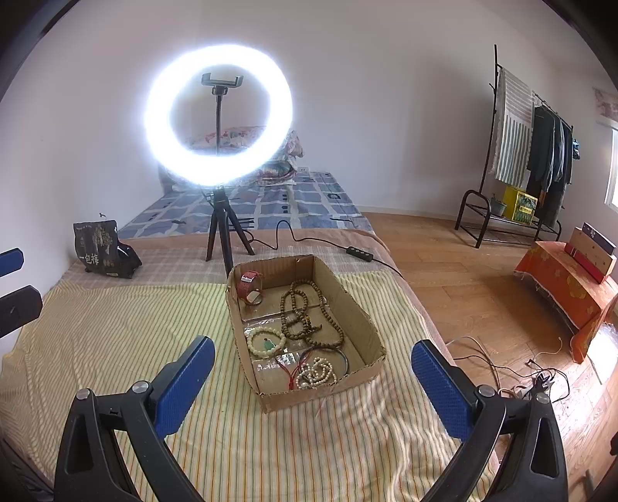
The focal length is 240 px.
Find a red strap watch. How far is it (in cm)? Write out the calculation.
Location: (250, 285)
Edge pixels: (249, 271), (249, 304)
Span in the image = 304 - 271 = 33 px
True span ≈ 5.6 cm
Depth = focal length × true span / span in the image = 240 × 5.6 / 33 = 40.7 cm
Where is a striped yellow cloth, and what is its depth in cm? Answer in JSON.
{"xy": [376, 440], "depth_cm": 22.5}
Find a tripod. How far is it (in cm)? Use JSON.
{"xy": [222, 211], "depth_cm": 45.2}
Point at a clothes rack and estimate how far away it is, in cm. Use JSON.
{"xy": [479, 238], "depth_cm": 144.4}
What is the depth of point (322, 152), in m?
1.595
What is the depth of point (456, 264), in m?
1.265
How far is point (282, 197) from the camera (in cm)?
104.3
